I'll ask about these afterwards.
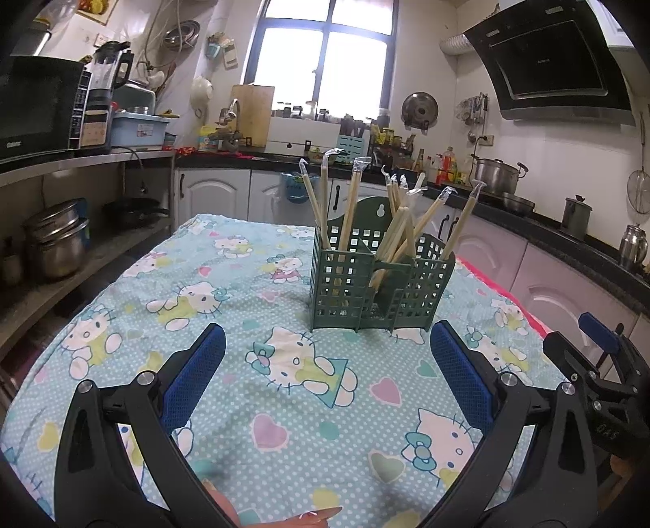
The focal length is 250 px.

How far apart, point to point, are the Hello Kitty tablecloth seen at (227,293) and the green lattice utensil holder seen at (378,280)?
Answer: 8.4 inches
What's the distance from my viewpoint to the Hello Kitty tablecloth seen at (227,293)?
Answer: 13.5 inches
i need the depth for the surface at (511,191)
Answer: 34.1 inches
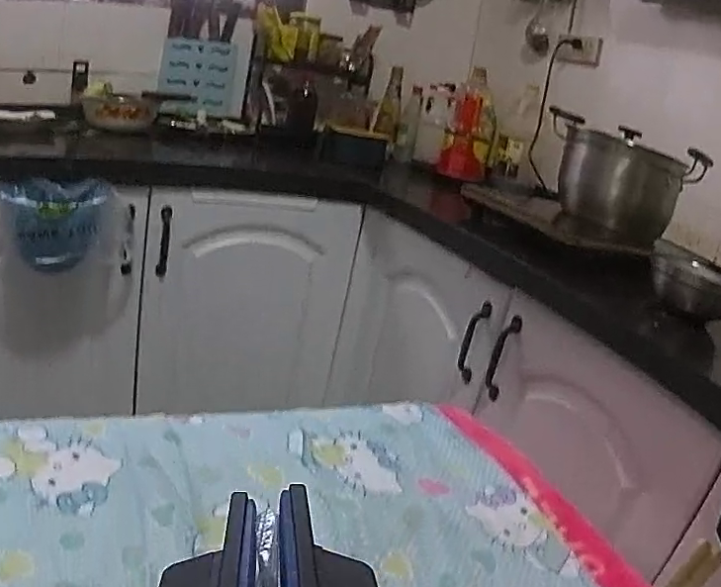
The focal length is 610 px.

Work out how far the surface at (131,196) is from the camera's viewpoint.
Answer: 38.6 inches
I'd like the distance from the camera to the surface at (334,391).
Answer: 50.9 inches
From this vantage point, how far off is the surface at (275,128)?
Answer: 58.1 inches
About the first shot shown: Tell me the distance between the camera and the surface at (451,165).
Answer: 53.9 inches
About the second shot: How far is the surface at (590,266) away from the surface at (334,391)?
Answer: 25.8 inches
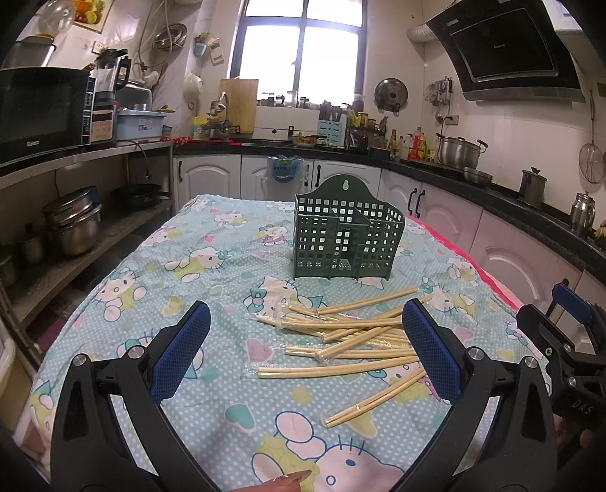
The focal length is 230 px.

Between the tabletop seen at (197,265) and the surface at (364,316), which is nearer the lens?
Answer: the surface at (364,316)
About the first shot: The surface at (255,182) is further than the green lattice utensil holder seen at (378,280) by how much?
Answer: 34.6 inches
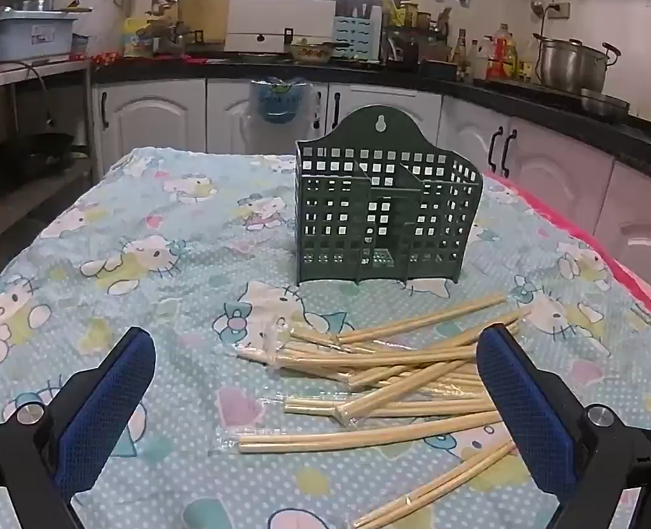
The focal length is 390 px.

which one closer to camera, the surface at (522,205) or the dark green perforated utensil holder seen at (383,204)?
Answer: the dark green perforated utensil holder seen at (383,204)
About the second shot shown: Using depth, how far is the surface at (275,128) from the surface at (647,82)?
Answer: 35.6 inches
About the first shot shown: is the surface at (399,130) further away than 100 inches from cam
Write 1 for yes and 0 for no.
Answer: 0
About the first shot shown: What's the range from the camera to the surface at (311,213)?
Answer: 49.7 inches
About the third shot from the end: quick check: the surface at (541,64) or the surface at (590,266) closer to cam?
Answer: the surface at (590,266)
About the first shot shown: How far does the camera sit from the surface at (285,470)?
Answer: 5.2 inches
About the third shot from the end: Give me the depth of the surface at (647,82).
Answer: 48.4 inches
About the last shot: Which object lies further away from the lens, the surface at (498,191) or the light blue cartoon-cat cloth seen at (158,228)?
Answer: the surface at (498,191)
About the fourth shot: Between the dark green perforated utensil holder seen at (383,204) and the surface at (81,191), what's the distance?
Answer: 50.6 inches
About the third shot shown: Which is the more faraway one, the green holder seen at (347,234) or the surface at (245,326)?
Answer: the green holder seen at (347,234)
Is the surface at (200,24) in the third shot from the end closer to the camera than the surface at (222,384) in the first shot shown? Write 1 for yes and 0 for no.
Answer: 0
